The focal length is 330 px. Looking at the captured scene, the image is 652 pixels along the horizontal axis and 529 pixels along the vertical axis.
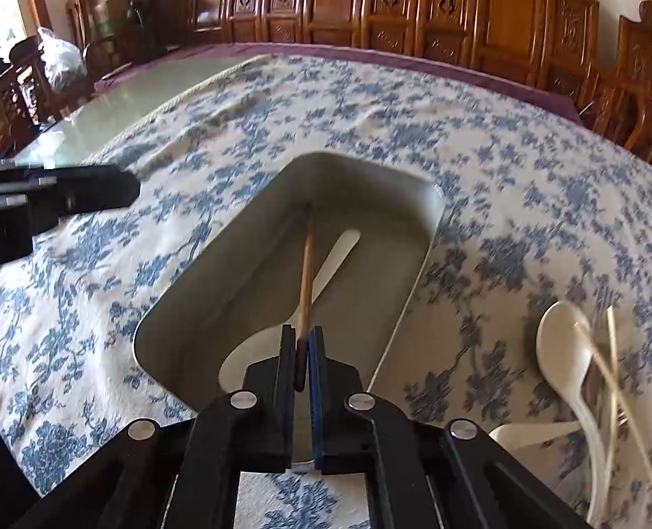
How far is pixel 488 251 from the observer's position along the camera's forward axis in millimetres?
258

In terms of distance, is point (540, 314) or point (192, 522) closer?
point (192, 522)

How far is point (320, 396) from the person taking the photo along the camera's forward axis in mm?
85

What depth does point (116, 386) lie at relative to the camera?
0.181 metres

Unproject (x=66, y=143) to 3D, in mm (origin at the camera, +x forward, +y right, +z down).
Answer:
(450, -497, -233)

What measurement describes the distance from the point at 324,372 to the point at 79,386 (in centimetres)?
20.6

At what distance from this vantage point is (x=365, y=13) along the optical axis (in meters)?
1.013

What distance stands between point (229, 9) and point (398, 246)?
5.437ft

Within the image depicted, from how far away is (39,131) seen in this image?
81.2 centimetres

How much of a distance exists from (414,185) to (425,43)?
1.132 m

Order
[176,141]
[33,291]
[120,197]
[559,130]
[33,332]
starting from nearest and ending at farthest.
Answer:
[120,197], [33,332], [33,291], [176,141], [559,130]

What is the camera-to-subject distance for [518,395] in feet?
0.585

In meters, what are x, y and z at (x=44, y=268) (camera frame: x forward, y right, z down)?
(0.246, -0.291, 0.006)

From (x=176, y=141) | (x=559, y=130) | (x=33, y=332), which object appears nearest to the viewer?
(x=33, y=332)

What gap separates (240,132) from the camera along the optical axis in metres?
0.396

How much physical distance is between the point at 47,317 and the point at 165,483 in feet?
0.857

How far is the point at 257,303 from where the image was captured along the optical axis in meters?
0.229

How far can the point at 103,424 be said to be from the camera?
163 millimetres

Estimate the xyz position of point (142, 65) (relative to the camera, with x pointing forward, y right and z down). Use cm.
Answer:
(118.3, -87.0, -97.0)

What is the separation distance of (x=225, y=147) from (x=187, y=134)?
70 millimetres

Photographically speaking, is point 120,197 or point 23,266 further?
point 23,266

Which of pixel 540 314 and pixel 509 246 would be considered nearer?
pixel 540 314

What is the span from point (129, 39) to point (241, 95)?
1.477m
